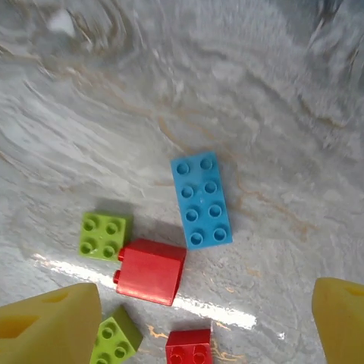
the small green brick at <104, 236> side-to-side offset relative to the gripper: 2.7 inches left
the red brick at <149, 270> distance along gripper axis: 3.2 inches
the small green brick at <104, 236> offset from fingertips along pointing direction: 4.0 inches
the red brick at <149, 270> left-right relation to gripper: left
